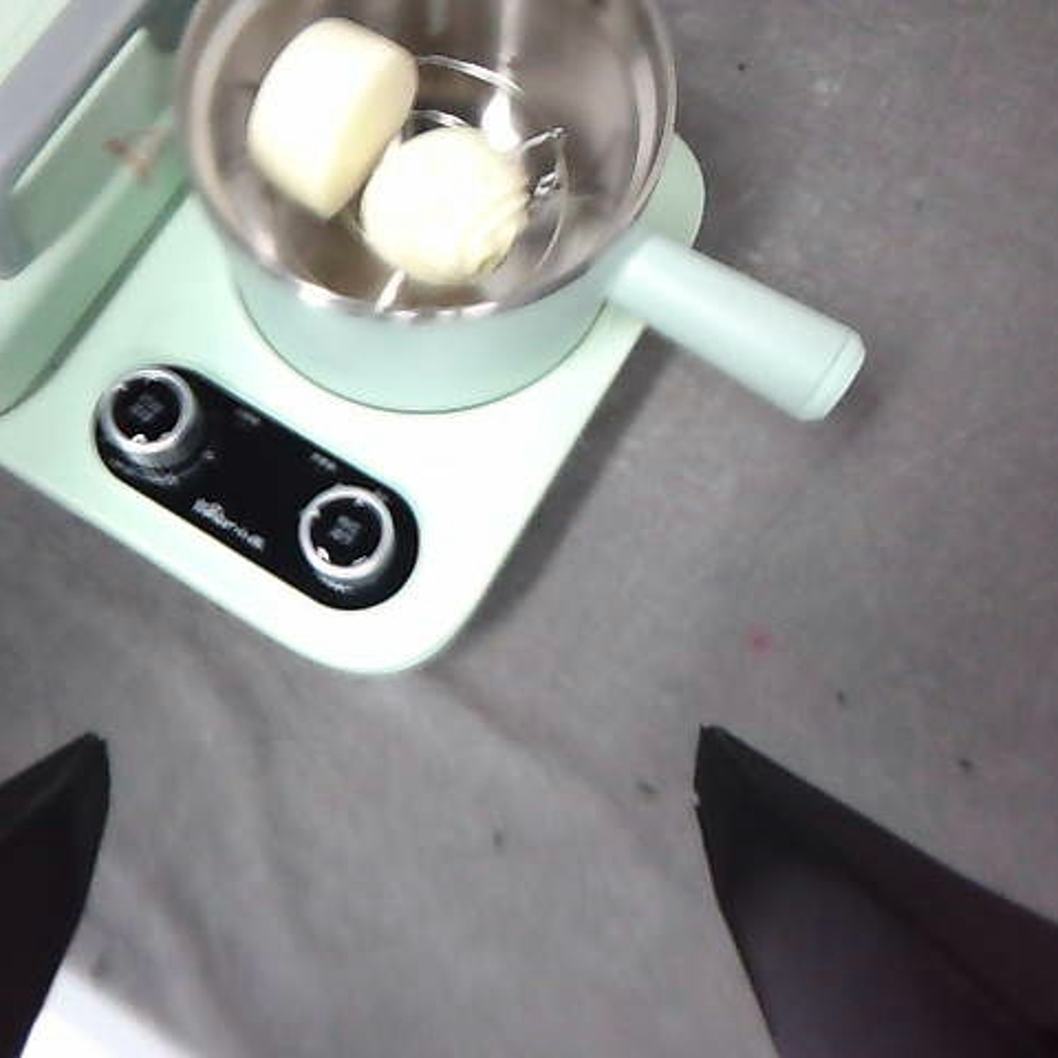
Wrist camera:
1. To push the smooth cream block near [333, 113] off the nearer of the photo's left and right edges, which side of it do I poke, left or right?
right
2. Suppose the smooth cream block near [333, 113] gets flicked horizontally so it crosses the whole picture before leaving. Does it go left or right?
right
